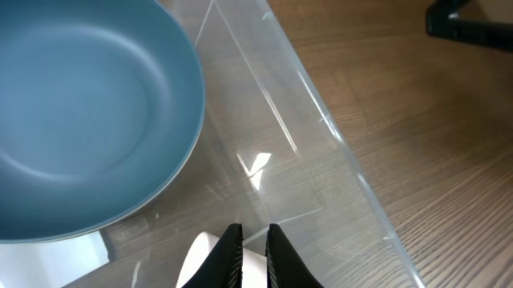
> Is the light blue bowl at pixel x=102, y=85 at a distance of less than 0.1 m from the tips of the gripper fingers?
No
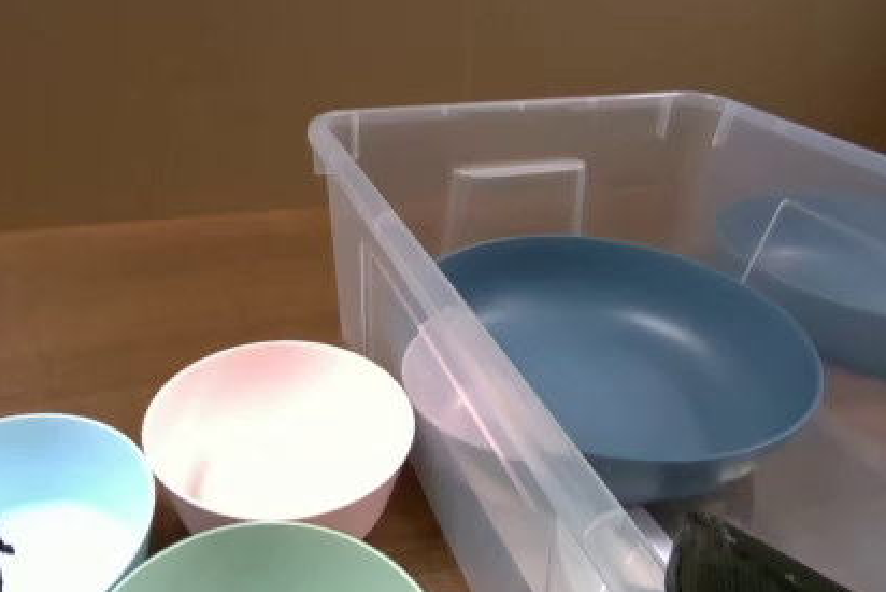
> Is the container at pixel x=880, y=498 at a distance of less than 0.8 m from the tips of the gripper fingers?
Yes
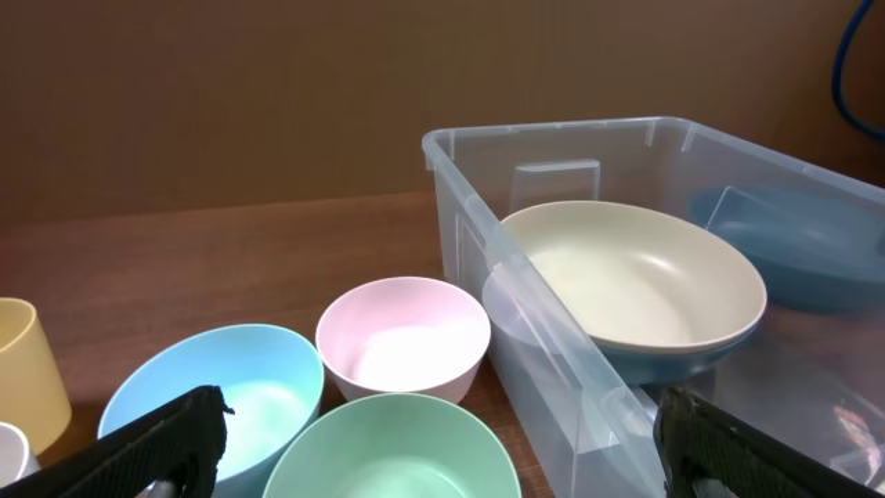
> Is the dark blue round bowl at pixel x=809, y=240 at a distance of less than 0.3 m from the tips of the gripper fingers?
No
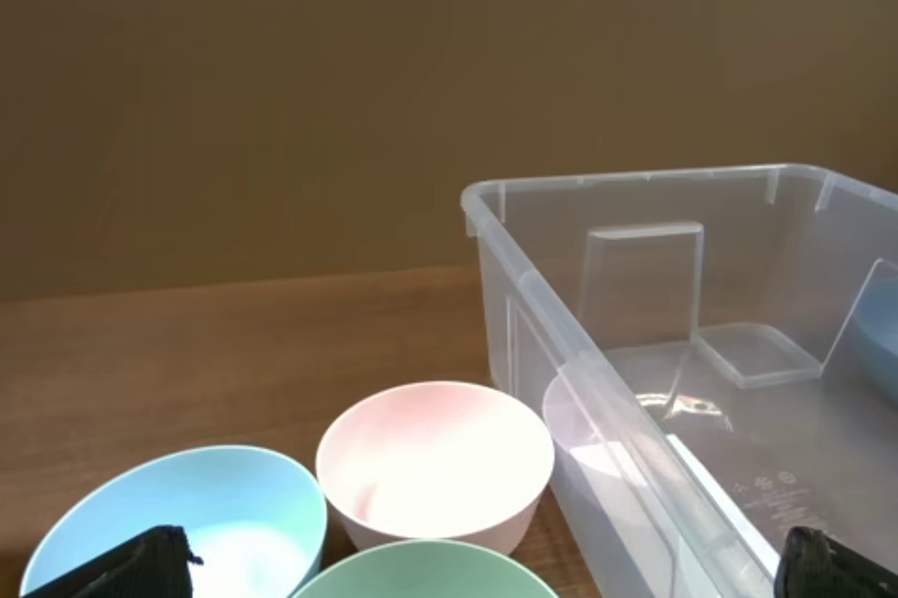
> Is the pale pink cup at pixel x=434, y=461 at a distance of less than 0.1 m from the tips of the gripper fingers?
No
